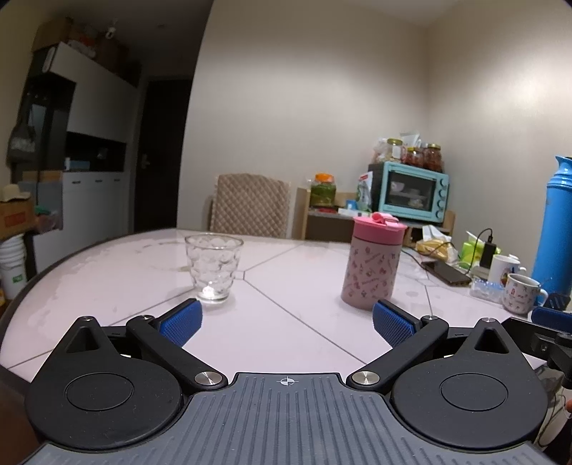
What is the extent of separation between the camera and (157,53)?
2.241 metres

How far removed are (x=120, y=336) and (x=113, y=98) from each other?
10.033ft

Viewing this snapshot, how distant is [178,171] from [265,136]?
1799 mm

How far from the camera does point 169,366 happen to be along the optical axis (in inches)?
2.59

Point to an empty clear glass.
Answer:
(213,267)

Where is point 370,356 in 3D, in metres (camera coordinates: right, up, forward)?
(0.097, -0.143, 0.283)

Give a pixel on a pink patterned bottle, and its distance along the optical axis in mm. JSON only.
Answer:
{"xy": [372, 272], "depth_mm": 393}

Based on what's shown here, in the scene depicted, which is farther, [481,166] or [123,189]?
[123,189]

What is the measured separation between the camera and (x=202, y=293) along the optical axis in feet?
1.223

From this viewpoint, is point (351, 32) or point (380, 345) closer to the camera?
point (380, 345)

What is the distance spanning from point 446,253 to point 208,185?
1.327 meters

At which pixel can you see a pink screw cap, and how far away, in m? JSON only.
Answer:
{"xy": [380, 225], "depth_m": 0.379}

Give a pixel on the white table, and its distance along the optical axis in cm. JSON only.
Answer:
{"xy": [304, 286], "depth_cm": 48.5}

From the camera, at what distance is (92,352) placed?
60mm

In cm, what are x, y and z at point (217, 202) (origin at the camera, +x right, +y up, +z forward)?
(-38.1, 17.8, 142.2)

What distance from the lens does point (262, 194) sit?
1.464 meters

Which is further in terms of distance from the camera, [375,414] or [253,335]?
[253,335]

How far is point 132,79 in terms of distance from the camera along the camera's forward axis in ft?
7.965

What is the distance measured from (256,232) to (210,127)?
704 millimetres

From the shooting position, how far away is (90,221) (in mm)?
2097

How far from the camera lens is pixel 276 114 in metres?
1.503
